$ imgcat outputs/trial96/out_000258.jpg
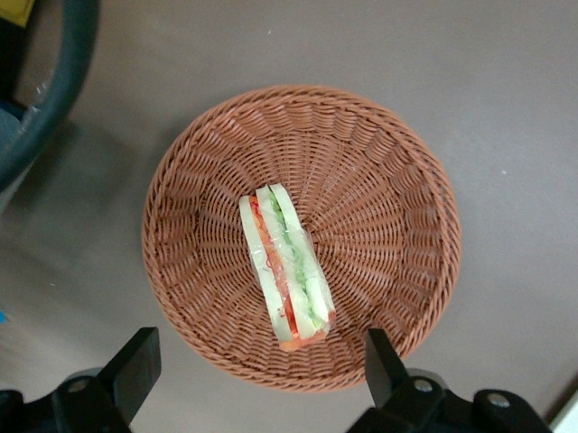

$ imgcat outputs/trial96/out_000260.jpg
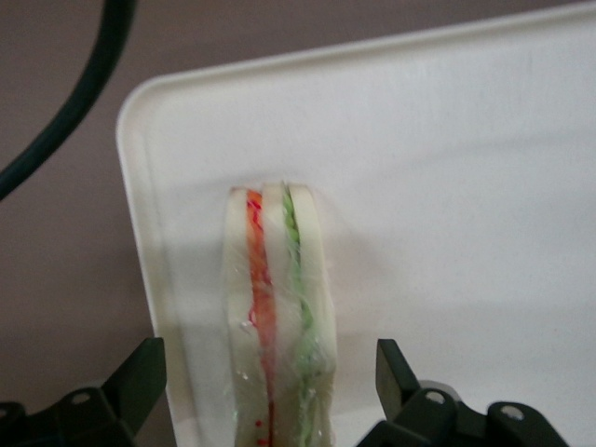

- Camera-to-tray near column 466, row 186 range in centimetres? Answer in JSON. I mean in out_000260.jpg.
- {"answer_cm": 20.3}
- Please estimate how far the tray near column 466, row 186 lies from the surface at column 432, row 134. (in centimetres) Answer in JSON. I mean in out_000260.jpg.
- {"answer_cm": 3.5}
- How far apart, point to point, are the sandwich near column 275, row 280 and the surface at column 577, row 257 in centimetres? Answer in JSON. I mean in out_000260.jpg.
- {"answer_cm": 17.2}
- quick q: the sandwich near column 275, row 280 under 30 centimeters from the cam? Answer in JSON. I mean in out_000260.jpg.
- {"answer": true}
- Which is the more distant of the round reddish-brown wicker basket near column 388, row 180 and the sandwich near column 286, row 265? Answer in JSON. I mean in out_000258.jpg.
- {"answer": "round reddish-brown wicker basket"}
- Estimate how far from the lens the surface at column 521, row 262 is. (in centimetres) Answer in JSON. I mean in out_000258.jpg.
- {"answer_cm": 35.7}
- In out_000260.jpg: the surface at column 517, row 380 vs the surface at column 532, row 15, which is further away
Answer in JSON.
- {"answer": "surface at column 517, row 380"}
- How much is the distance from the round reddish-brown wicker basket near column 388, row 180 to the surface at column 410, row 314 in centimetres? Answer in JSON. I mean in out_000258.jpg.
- {"answer_cm": 13.0}
